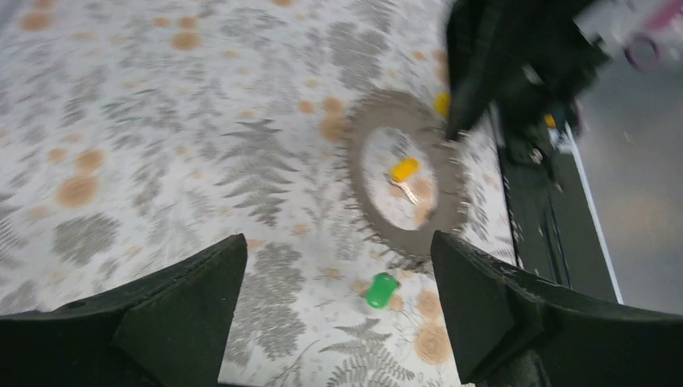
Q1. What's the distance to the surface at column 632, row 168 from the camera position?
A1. Approximately 51.8 cm

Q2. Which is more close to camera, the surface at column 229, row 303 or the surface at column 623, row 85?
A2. The surface at column 229, row 303

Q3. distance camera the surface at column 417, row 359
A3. Approximately 35.8 cm

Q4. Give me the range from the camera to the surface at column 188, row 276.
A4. Approximately 9.4 cm

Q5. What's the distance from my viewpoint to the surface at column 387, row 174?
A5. Approximately 45.5 cm

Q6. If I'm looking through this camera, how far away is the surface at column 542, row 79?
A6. Approximately 44.7 cm

